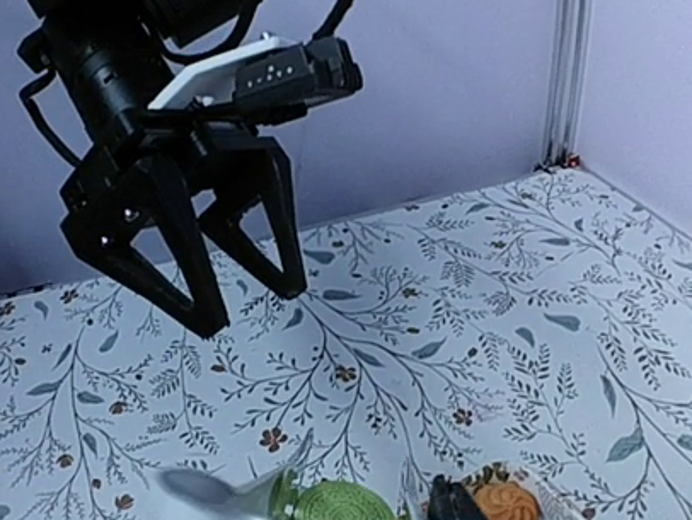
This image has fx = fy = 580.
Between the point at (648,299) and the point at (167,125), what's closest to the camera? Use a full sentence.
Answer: Looking at the point at (648,299) and the point at (167,125), the camera sits closer to the point at (167,125).
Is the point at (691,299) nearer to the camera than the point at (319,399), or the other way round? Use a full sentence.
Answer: Between the point at (319,399) and the point at (691,299), the lens is nearest to the point at (319,399).
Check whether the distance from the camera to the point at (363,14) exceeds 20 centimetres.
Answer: Yes
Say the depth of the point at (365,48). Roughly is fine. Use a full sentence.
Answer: From where the picture was taken, the point at (365,48) is about 57 centimetres away.
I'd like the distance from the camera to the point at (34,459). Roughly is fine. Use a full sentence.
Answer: The camera sees the point at (34,459) at a depth of 34 centimetres.
